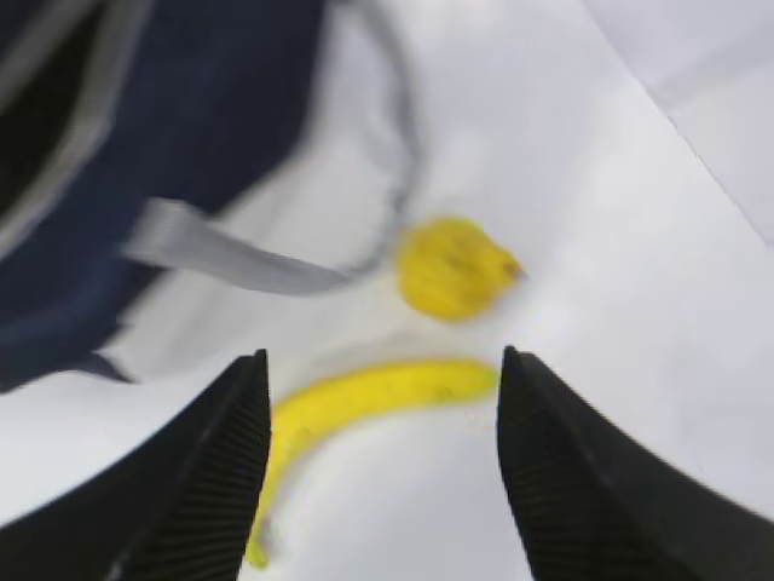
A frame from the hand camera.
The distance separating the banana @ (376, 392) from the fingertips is 27 cm.
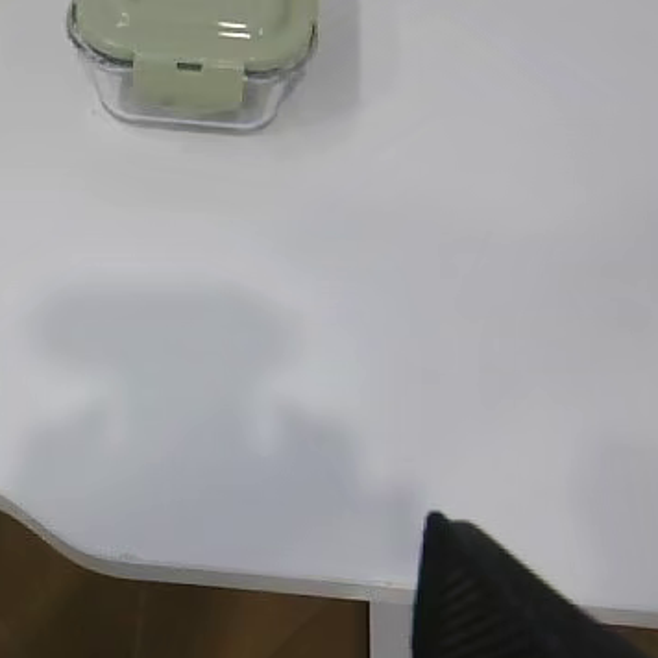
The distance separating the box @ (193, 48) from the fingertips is 30 cm.
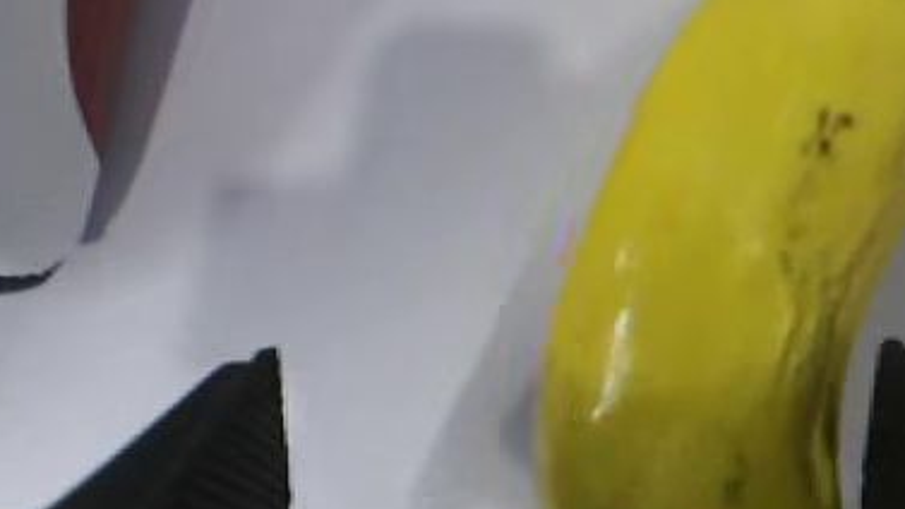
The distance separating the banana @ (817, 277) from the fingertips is 3 cm.
